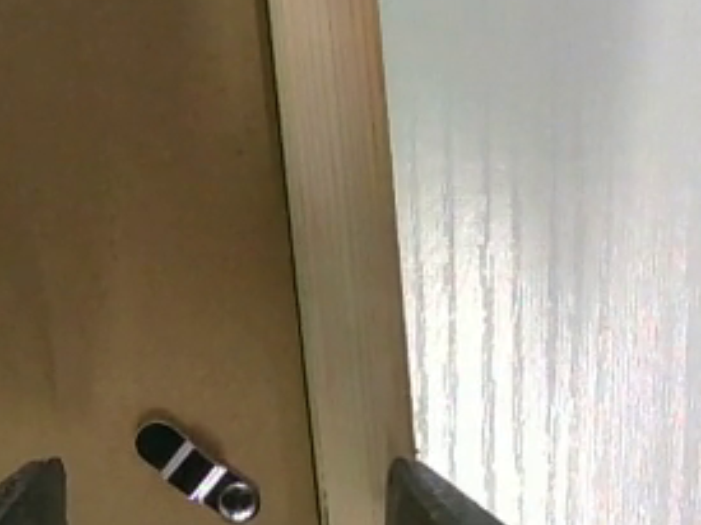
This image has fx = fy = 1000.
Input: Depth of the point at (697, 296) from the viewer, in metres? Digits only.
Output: 0.180
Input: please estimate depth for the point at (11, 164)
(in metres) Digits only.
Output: 0.148
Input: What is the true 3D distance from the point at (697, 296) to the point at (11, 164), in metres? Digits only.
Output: 0.116
